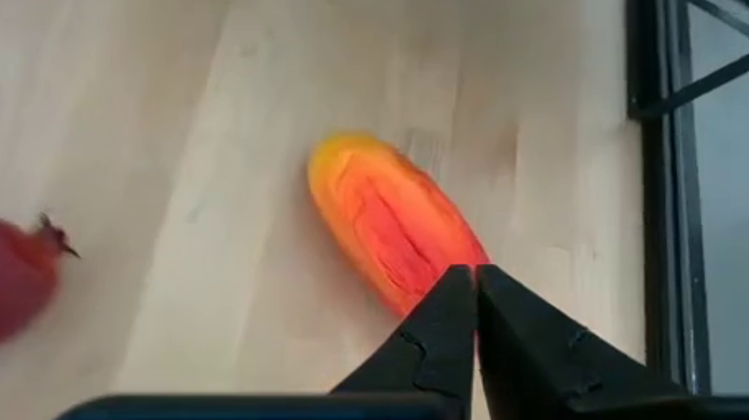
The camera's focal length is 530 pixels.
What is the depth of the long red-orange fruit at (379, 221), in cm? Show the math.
Physical size ≈ 5.2 cm
Opposite edges: (343, 250), (433, 181)
Size in the image = √((433 - 343)² + (250 - 181)²) = 113 px
Distance = focal length × physical size / size in the image = 530 × 5.2 / 113 = 24.4 cm
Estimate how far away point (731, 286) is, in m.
1.726
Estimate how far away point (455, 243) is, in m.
0.240
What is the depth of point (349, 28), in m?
0.310
